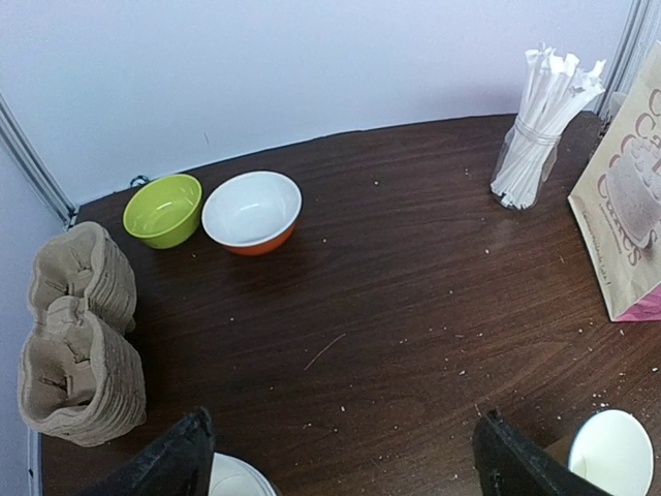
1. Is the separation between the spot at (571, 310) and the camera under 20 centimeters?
No
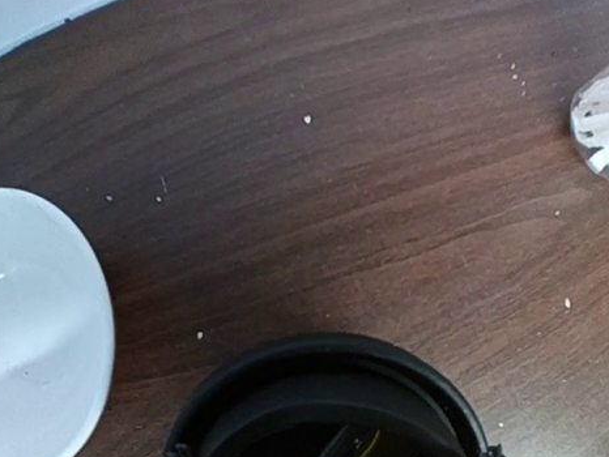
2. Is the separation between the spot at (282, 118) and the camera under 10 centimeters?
No
